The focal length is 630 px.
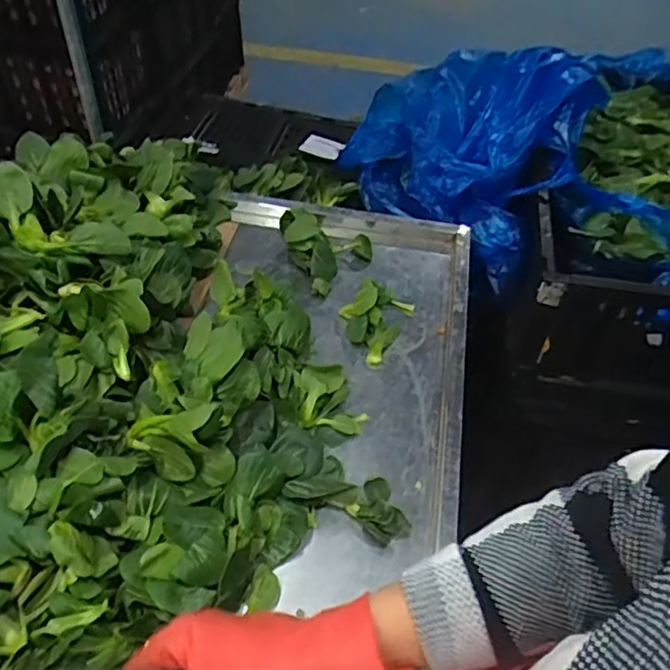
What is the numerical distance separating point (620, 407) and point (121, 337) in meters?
0.689

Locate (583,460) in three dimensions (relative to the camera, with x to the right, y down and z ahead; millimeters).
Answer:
(373, 188, 941)

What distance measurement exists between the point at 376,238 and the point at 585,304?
0.289 m

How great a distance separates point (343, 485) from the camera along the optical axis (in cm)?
59.7

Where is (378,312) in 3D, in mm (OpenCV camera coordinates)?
(52, -26, 747)

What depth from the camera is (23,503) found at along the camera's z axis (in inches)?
20.11

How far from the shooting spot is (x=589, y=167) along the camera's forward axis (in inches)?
36.32

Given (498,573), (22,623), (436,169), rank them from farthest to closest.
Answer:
(436,169)
(22,623)
(498,573)

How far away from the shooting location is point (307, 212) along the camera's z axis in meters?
0.880

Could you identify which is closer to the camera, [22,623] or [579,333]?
[22,623]

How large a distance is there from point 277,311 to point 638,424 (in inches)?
22.31

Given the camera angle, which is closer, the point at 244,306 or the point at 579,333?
the point at 244,306

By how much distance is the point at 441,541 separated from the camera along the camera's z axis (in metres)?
0.586

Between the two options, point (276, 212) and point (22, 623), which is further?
point (276, 212)

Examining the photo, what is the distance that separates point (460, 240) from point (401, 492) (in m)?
0.371

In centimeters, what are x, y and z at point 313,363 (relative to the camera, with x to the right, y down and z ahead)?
(-2.4, 3.3, 72.5)

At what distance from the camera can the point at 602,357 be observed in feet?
2.832

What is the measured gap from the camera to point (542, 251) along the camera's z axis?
818 mm

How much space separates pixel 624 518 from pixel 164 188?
26.08 inches

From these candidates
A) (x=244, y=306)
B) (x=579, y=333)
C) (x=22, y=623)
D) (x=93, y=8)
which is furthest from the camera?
(x=93, y=8)

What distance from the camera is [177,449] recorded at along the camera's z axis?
22.20 inches

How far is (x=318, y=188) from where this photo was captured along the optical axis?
1.003 meters

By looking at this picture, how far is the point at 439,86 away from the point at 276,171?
286 millimetres
